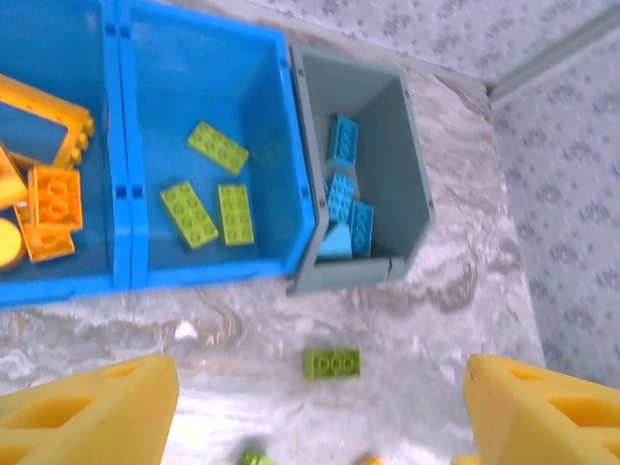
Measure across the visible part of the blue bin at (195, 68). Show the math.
Real size ≈ 15.1 cm
Edge pixels: (126, 144), (300, 136)
Size in pixels = √((300 − 126)² + (144 − 136)²) = 174 px
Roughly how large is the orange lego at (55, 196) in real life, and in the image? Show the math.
Real size ≈ 4.8 cm
Edge pixels: (55, 168), (55, 227)
Size in pixels = 227 − 168 = 59 px
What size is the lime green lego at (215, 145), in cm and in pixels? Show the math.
Real size ≈ 6.4 cm
Edge pixels: (193, 131), (243, 164)
Size in pixels = √((243 − 193)² + (164 − 131)²) = 60 px
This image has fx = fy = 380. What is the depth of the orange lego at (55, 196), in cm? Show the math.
Distance from the camera = focal length × real size ÷ size in pixels = 380 × 4.8 ÷ 59 = 30.9 cm
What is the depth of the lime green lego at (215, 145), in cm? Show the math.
Distance from the camera = focal length × real size ÷ size in pixels = 380 × 6.4 ÷ 60 = 40.5 cm
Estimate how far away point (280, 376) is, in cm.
41.1
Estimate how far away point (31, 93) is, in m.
0.332
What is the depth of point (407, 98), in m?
0.446
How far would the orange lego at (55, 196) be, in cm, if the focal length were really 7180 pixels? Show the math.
Distance from the camera = focal length × real size ÷ size in pixels = 7180 × 4.8 ÷ 59 = 584.1 cm
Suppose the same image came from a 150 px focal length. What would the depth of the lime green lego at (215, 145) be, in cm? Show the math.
Distance from the camera = focal length × real size ÷ size in pixels = 150 × 6.4 ÷ 60 = 16.0 cm
